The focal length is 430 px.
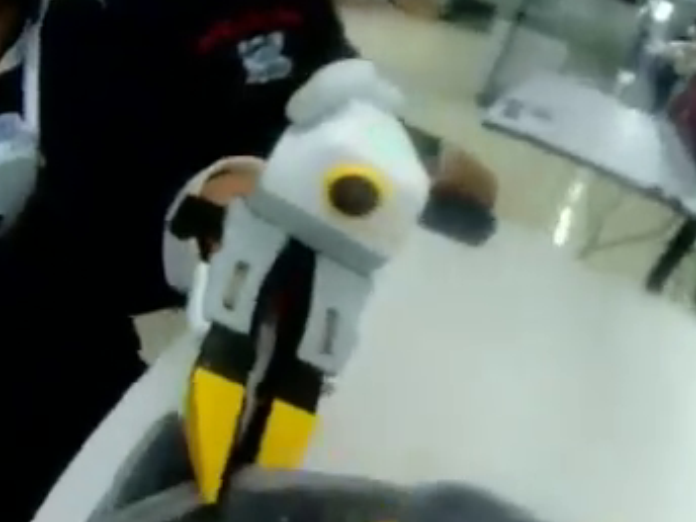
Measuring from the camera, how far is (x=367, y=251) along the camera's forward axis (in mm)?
201

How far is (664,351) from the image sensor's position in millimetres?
344

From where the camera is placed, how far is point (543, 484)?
0.774ft

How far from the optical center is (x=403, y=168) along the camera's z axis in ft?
0.595

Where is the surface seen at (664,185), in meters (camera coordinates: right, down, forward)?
(0.313, -0.093, 0.349)

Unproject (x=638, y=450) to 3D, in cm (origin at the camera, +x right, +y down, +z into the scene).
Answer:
(22.4, 14.6, 25.6)

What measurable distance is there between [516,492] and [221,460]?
0.193 meters

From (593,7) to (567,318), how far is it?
13.414 ft

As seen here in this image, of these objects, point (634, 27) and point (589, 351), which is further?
point (634, 27)

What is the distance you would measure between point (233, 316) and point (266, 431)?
0.162 feet

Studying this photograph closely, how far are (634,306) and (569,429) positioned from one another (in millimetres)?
209

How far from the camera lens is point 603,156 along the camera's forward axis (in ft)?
1.247

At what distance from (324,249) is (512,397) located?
0.621 feet

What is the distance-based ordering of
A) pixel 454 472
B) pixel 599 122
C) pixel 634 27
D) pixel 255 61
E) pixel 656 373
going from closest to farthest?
pixel 454 472 → pixel 656 373 → pixel 599 122 → pixel 255 61 → pixel 634 27

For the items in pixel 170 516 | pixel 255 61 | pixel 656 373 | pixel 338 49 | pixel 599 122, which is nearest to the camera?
pixel 170 516

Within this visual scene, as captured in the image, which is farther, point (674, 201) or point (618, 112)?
point (618, 112)

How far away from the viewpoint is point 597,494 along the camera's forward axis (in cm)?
22.8

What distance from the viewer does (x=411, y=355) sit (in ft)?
1.029

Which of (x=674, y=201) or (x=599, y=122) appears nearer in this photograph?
(x=674, y=201)

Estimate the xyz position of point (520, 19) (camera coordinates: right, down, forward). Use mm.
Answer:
(1366, -2277, 3244)

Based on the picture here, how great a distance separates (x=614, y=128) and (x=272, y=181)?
19.06 inches

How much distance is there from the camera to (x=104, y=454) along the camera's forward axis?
22.9 centimetres

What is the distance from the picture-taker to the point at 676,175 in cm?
37.0
